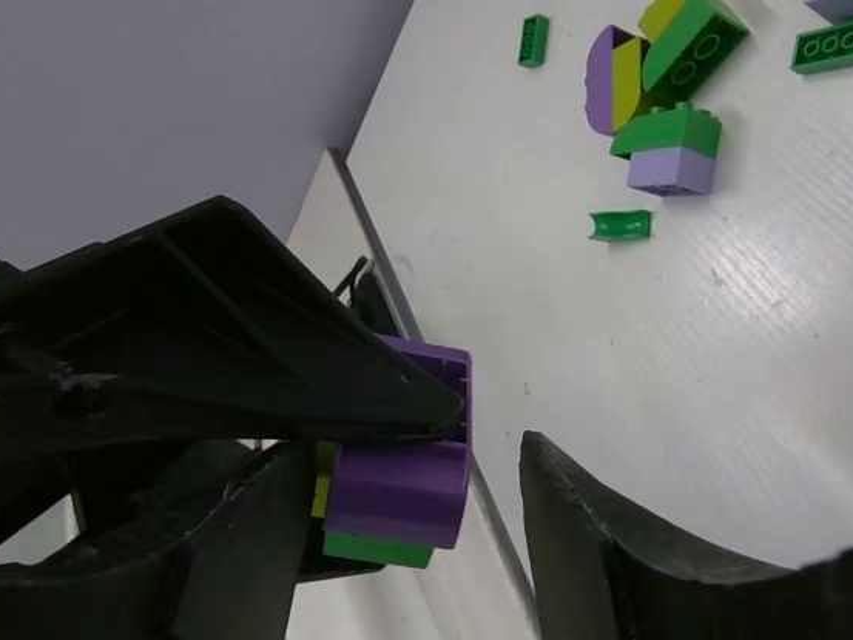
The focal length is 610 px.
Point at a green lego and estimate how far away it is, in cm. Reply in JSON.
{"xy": [846, 45], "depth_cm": 26.5}
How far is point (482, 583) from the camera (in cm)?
47.7
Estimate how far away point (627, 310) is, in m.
0.371
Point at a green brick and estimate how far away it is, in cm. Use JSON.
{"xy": [341, 546], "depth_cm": 15.6}
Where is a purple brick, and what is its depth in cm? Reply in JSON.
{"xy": [677, 170], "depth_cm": 30.8}
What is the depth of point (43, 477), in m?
0.157
